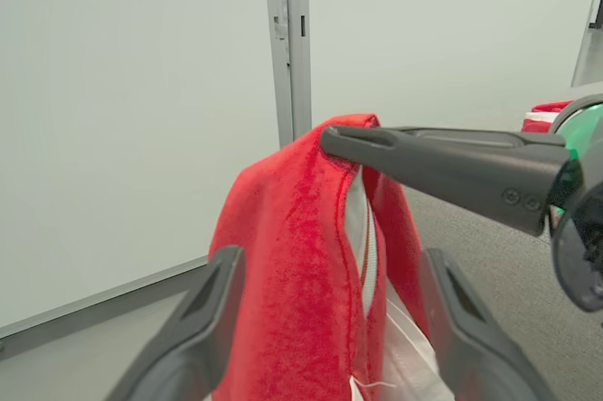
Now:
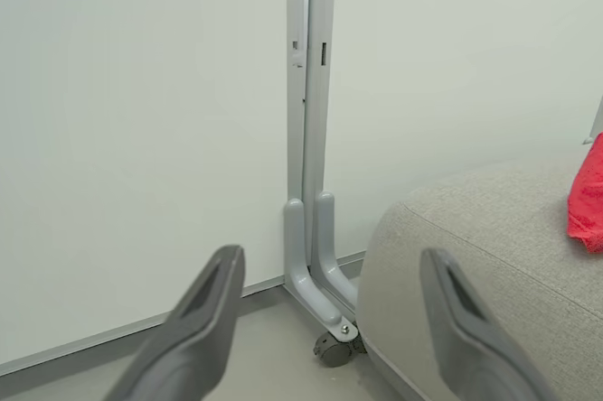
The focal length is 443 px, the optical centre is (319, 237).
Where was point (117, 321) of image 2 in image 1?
[139, 273]
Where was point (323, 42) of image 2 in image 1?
[301, 15]
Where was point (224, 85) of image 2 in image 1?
[215, 60]
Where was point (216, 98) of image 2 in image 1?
[209, 72]
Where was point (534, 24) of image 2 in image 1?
out of view
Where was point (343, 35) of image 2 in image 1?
[320, 6]
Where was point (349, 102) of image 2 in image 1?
[330, 67]
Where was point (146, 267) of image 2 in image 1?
[160, 225]
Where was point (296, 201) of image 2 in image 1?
hidden
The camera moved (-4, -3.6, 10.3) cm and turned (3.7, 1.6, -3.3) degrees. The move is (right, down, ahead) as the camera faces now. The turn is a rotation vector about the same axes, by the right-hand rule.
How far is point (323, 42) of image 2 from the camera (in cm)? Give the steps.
Match in image 1: (301, 15)
Lens distortion: small
With the camera's turn undone = (301, 15) rotated by (-3.7, -1.6, 3.3) degrees = (301, 48)
Shift in x = 301 - 323 = -22 px
Pixels from centre = 301 - 319 = -18 px
Depth = (focal length × move right - pixels from centre × move ahead) / shift = (443 × (-4) - (-18) × 10.3) / (-22) = (-1772 - (-185.4)) / (-22) = -1586.6 / (-22) = 72.1 cm
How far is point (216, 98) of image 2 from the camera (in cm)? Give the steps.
Match in image 1: (209, 72)
Lens distortion: small
With the camera's turn undone = (209, 72) rotated by (-3.7, -1.6, 3.3) degrees = (207, 97)
Shift in x = 207 - 216 = -9 px, too small to triangulate
Estimated depth ≈ 65.4 cm
